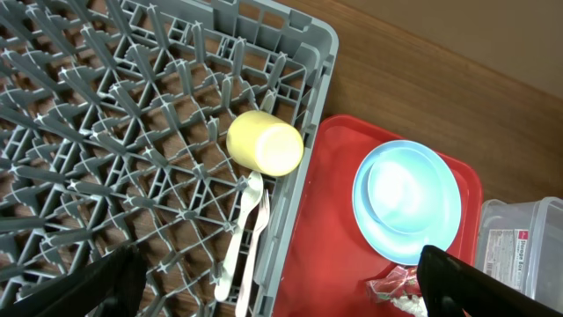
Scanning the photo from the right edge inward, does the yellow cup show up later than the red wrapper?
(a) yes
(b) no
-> a
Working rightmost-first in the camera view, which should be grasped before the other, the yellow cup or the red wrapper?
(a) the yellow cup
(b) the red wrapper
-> b
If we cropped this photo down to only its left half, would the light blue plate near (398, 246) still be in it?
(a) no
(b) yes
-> a
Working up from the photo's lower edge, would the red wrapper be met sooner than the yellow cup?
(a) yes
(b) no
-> a
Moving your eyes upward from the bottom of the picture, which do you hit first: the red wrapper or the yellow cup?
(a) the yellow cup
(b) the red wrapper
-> b
